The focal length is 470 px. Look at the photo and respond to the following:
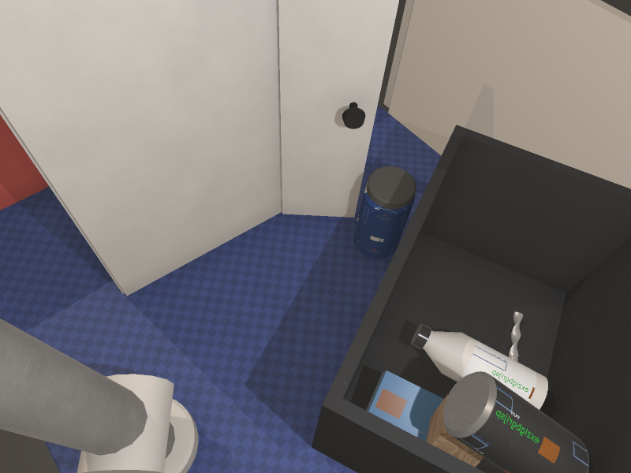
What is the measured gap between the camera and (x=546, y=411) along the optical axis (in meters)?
0.59

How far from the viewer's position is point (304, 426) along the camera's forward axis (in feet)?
1.94

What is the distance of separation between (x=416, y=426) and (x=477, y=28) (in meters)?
0.87

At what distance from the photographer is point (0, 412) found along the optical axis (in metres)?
0.30

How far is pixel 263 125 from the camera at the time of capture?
1.931 ft

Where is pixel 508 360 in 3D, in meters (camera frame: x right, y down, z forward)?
(0.237, 0.153, 0.576)

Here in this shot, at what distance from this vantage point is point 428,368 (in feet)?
2.09

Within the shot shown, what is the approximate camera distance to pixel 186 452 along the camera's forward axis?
0.54 meters

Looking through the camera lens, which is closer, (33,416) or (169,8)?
(33,416)

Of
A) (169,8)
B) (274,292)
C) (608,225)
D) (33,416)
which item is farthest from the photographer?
(274,292)

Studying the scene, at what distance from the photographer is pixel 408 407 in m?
0.53

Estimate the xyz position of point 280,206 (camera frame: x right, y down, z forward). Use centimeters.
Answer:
(-5.7, -4.8, 75.5)

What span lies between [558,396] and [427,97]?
881 millimetres

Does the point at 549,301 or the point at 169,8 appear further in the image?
the point at 549,301

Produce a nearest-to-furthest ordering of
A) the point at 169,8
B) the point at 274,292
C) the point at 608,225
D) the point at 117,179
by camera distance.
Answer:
the point at 169,8, the point at 117,179, the point at 608,225, the point at 274,292

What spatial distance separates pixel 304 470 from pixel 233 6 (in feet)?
1.70

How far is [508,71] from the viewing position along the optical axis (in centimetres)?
101.8

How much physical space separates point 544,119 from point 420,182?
0.40 metres

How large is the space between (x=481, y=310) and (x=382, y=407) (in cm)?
24.3

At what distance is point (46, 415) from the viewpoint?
1.075ft

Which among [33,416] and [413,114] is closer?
[33,416]

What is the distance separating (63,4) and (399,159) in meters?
0.60

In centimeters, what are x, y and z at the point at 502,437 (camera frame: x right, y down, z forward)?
(16.1, 17.3, 40.3)
